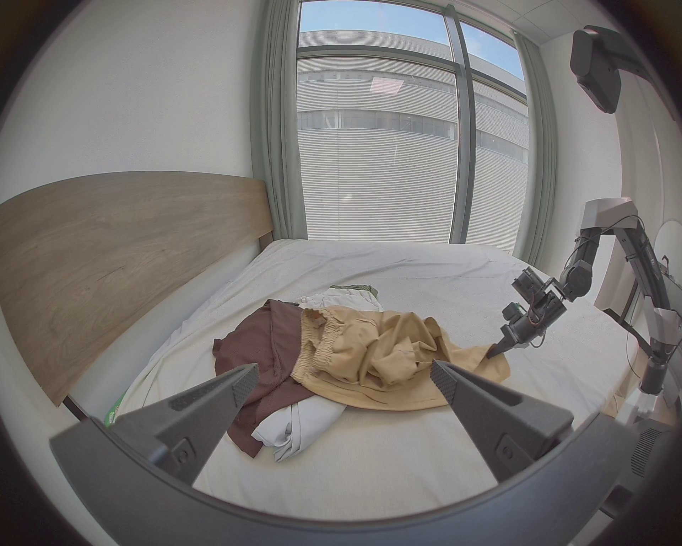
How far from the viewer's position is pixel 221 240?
0.75 metres

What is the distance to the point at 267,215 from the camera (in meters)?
1.27

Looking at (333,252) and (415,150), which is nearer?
(333,252)

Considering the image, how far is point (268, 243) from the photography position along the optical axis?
53.49 inches

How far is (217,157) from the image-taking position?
745mm

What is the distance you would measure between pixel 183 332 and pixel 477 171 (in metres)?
2.09

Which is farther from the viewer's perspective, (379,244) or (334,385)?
(379,244)

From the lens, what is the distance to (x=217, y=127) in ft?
2.24

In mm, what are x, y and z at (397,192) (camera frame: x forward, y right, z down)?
(1403, 470, -665)

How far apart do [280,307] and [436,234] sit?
1.52 metres

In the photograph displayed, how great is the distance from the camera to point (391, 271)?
2.786 ft

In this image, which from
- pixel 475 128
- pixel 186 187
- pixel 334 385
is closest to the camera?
pixel 334 385

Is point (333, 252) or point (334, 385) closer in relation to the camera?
point (334, 385)

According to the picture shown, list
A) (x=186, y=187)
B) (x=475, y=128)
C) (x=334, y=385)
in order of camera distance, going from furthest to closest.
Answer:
(x=475, y=128) → (x=186, y=187) → (x=334, y=385)

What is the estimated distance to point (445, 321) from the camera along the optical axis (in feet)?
1.70

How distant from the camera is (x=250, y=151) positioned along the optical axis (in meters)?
1.11

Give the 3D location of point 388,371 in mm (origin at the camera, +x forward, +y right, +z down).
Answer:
(288, 82, 169)

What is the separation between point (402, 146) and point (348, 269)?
3.821 ft

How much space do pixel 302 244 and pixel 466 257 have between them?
3.688 ft

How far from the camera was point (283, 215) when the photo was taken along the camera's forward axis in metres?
1.32

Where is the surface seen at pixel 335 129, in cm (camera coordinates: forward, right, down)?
(121.8, -4.2, -112.4)

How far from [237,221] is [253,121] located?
2.770 feet

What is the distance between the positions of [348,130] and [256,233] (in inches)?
41.49
